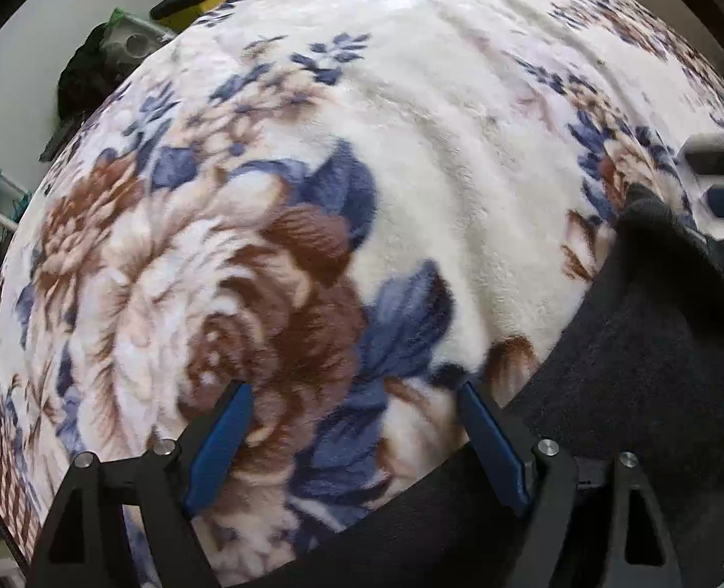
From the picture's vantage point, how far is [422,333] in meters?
0.117

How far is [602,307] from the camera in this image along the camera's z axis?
0.367ft

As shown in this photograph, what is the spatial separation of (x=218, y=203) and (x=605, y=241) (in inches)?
7.81

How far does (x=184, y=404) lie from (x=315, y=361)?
6.2 cm

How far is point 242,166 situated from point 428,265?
111mm

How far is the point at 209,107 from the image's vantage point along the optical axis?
0.565 feet

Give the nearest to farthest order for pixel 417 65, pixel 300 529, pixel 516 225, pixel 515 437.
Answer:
pixel 515 437 < pixel 300 529 < pixel 516 225 < pixel 417 65

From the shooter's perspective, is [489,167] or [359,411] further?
[489,167]

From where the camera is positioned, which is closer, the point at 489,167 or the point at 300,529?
the point at 300,529

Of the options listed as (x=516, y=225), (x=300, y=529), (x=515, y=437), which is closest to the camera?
(x=515, y=437)

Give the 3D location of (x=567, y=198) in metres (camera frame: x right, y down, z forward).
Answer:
(0.104, -0.048, 0.127)

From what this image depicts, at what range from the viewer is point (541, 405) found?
0.338ft

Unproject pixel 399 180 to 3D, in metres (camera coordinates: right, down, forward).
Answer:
(0.017, -0.051, 0.134)

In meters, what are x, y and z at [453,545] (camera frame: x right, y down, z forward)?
(0.037, 0.099, 0.089)

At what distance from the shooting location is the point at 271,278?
124 mm

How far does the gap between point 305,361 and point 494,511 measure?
9.8 centimetres

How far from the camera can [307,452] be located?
0.108m

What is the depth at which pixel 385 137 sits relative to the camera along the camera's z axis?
14.2 centimetres

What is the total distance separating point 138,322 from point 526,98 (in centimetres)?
25.6

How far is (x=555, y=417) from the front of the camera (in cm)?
9.9

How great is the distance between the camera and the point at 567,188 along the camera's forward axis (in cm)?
12.8

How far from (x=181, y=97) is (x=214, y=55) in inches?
2.50

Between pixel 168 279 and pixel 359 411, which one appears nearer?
pixel 359 411
